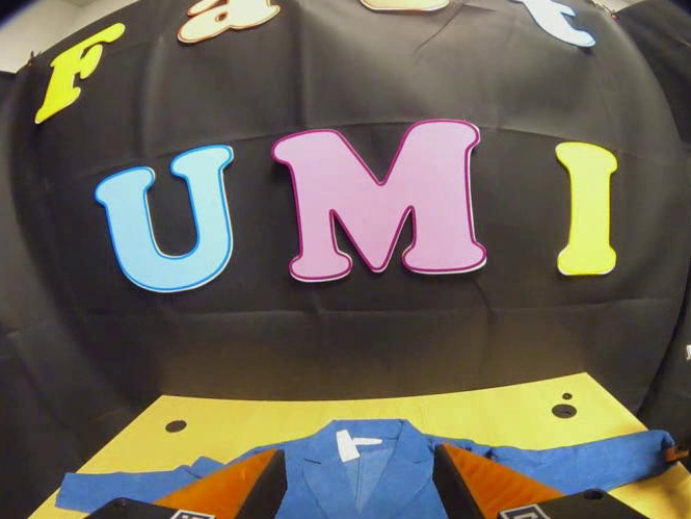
Prompt: What's farther from the viewpoint: the surface at (x=104, y=400) or the yellow table at pixel (x=479, y=418)?
Response: surface at (x=104, y=400)

Prompt: What's the distance from my viewpoint to the surface at (x=342, y=214) (mm)?
Response: 562

Prompt: I'd like the distance from the camera to the surface at (x=478, y=372). Give it in mm.
Response: 623

Prompt: Tell me how far it is between the yellow table at pixel (x=479, y=418) and the surface at (x=508, y=336). Give it in mm.
Response: 201

Prompt: Estimate depth: the surface at (x=486, y=144). Give it in mm.
Response: 498

Prompt: The surface at (x=478, y=372) and the surface at (x=331, y=372): distance (mm)?
Response: 315

Prompt: How far away does the surface at (x=403, y=349) sit from the point where this was shot (mm)?
Response: 623

Prompt: From where this photo was taken, how far away is the surface at (x=331, y=372) (mm)?
Response: 658

